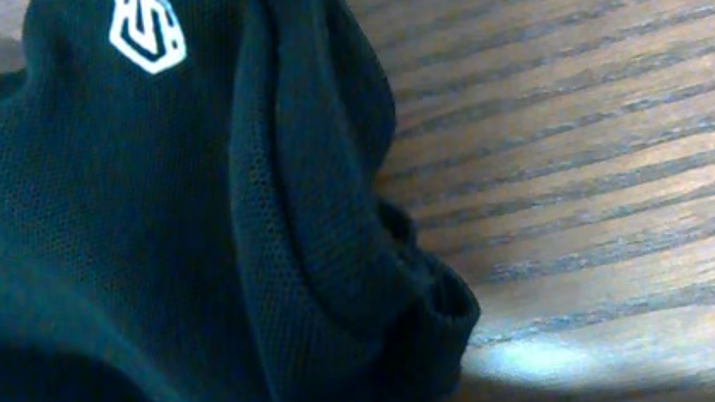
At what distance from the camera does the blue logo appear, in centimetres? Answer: blue logo not found
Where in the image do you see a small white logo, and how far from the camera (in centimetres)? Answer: (146, 23), 10.5cm
